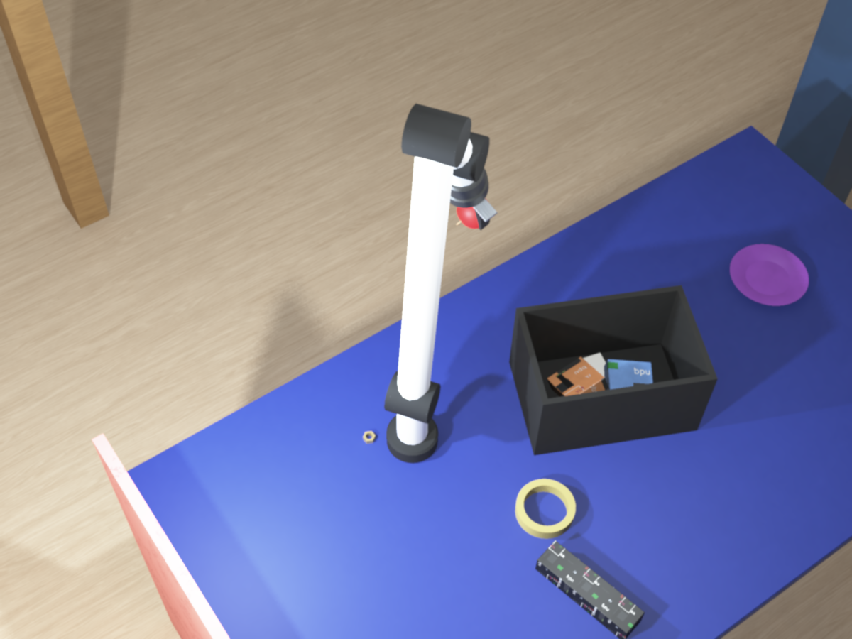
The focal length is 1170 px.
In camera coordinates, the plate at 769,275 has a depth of 230cm.
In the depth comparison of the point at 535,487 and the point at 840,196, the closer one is the point at 535,487.
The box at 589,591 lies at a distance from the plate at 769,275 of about 79cm.
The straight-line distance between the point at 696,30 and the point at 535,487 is 222cm.
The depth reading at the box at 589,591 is 188cm.
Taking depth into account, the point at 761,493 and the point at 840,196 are 147cm apart.
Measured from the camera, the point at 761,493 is 203cm away.
